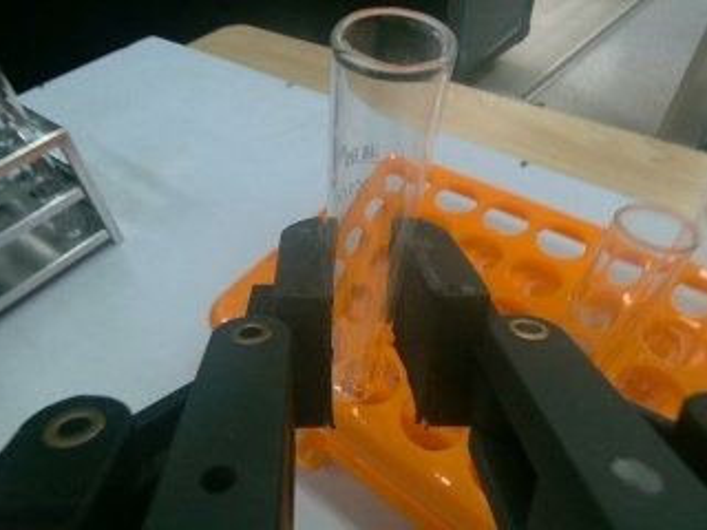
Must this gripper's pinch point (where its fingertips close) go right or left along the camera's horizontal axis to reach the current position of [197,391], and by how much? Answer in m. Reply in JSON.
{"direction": "left", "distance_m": 0.022}

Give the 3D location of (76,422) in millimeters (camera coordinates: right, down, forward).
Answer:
(-35, 20, 58)

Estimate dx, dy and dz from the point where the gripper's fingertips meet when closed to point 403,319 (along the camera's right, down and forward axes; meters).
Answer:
(0.007, 0.004, -0.021)

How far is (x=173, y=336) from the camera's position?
22.4 centimetres

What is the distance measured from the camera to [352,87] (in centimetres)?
6.3

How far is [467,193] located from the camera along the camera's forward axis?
0.207 metres

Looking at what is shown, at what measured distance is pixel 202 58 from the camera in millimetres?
436

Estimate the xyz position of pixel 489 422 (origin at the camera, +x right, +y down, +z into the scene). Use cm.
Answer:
(2.2, 2.5, 7.8)

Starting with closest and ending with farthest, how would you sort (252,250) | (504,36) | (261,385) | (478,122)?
(261,385), (252,250), (478,122), (504,36)

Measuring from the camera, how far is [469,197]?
0.206 metres

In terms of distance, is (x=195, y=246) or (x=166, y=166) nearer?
(x=195, y=246)

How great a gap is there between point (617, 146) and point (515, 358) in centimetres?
32.9

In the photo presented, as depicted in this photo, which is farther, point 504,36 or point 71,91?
point 504,36

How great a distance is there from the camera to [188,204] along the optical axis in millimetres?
290

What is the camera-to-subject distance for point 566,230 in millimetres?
189

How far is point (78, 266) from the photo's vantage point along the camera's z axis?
259 millimetres

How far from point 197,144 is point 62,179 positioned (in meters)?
0.113

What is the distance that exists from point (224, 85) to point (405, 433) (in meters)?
0.349

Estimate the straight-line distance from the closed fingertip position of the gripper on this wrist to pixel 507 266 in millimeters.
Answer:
85

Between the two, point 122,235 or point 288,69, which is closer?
point 122,235

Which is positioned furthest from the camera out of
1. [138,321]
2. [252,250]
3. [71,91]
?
[71,91]

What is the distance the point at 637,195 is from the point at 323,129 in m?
0.206

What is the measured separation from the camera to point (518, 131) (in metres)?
0.359

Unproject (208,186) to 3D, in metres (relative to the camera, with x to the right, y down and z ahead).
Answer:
(-0.093, -0.050, 0.302)

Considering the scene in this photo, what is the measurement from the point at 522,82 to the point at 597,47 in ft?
1.435

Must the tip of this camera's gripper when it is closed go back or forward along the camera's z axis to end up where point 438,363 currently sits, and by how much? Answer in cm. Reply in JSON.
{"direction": "back", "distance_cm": 3.2}

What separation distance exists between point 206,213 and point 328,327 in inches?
8.90
